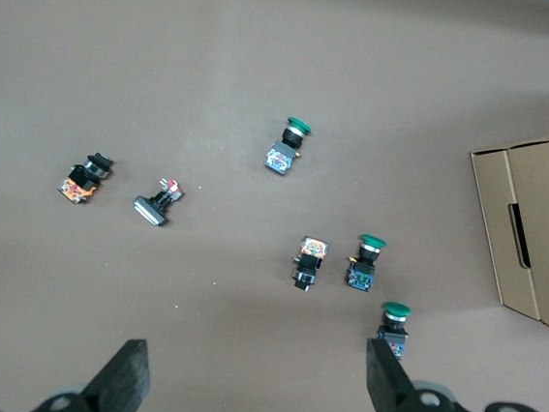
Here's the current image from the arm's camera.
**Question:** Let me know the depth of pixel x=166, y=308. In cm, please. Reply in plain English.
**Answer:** About 56.1 centimeters.

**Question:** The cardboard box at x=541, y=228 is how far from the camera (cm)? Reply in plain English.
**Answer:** It's 43.8 centimeters away.

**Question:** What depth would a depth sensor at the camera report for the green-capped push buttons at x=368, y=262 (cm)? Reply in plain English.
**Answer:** 54.2 centimeters or so.

